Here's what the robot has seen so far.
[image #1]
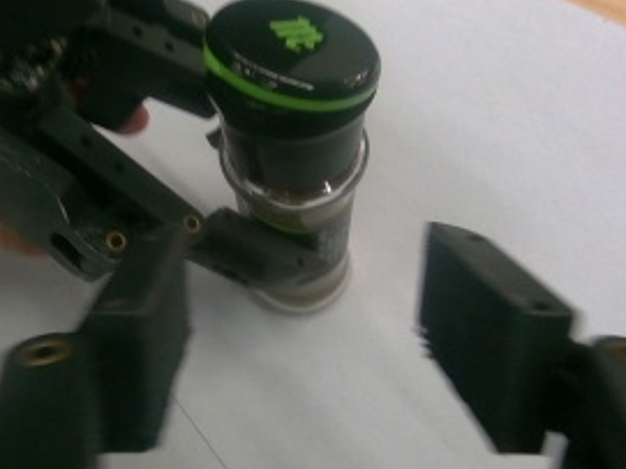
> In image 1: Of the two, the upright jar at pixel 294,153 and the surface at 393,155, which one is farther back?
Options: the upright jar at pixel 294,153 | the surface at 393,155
the surface at 393,155
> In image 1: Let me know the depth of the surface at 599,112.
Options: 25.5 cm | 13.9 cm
25.5 cm
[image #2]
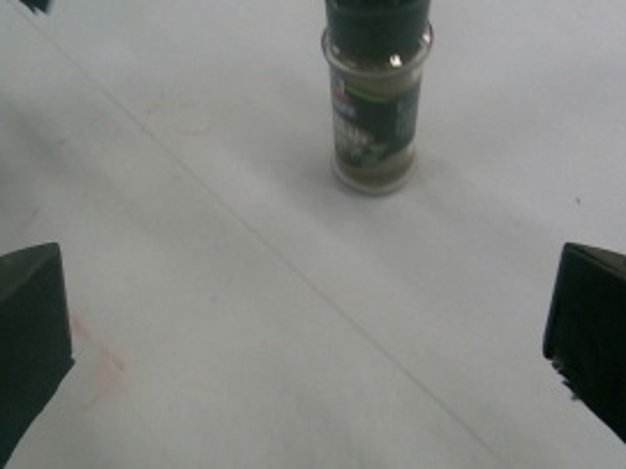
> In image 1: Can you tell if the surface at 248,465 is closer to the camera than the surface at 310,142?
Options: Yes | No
No
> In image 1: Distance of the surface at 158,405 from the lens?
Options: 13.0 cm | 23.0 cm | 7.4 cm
7.4 cm
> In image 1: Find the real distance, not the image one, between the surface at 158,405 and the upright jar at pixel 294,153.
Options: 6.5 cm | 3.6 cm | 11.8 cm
6.5 cm
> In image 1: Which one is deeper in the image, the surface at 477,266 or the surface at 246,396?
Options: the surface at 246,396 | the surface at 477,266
the surface at 246,396
